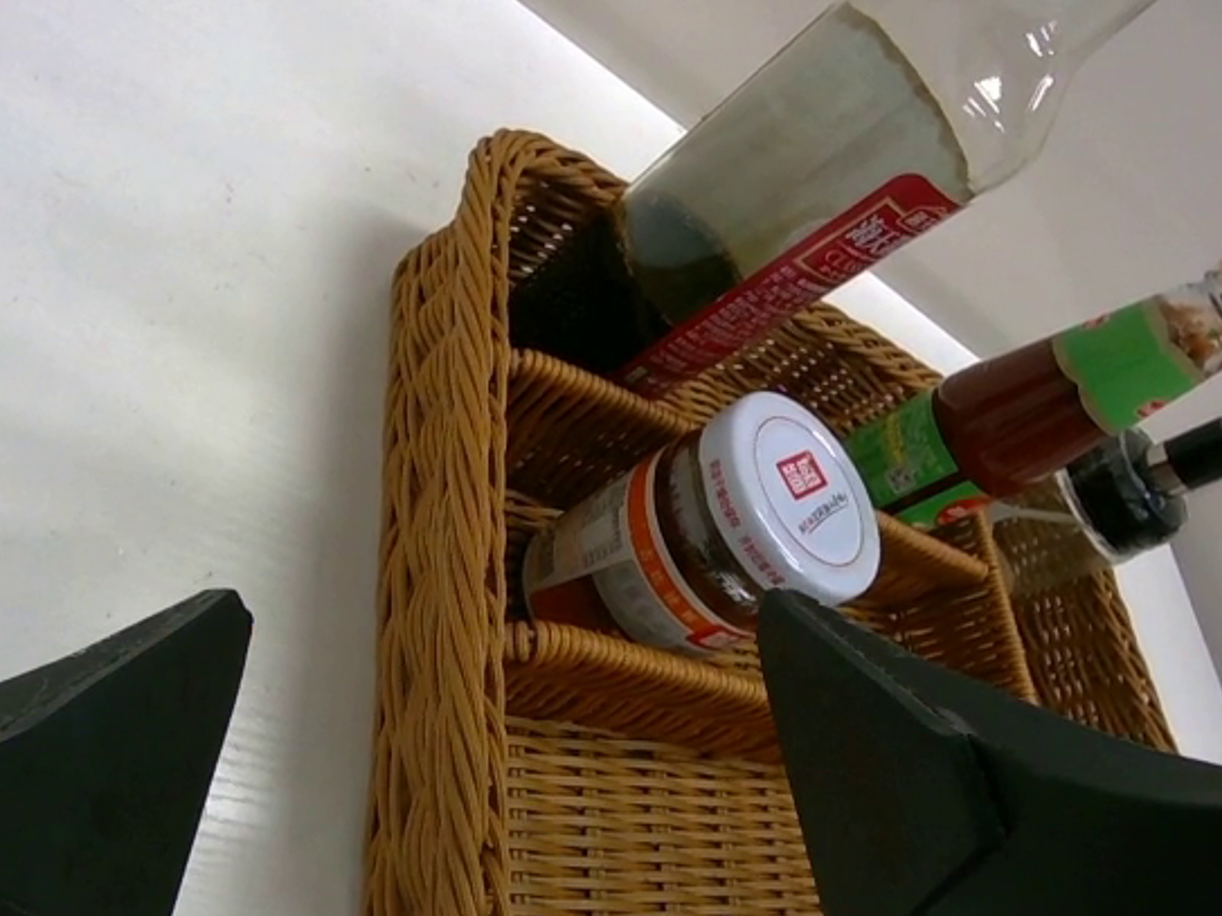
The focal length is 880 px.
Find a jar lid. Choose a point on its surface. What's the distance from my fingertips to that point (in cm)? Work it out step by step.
Where the fingertips would meet: at (497, 610), depth ≈ 14.9 cm
Jar lid: at (784, 489), depth ≈ 22.9 cm
Forward = object depth - fingertip depth = 22.9 - 14.9 = 8.0 cm
Right of the fingertips ≈ 7.2 cm
Down from the fingertips ≈ -2.3 cm
Straight-line distance = √(forward² + right² + down²) = √(8.0² + 7.2² + (-2.3)²) = 11.0 cm
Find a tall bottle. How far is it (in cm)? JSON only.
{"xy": [914, 95], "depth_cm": 21.0}
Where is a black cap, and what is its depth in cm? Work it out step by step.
Location: (1209, 453)
Edges: (1198, 426), (1219, 480)
Apparent size = √((1219 - 1198)² + (480 - 426)²) = 58 px
True size ≈ 2.5 cm
Distance = focal length · true size / apparent size = 880 · 2.5 / 58 = 37.9 cm
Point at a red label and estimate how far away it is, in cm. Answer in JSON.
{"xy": [905, 208], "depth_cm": 22.2}
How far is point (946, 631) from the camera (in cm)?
38.8
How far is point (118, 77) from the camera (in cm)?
28.6
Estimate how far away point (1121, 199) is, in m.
0.56
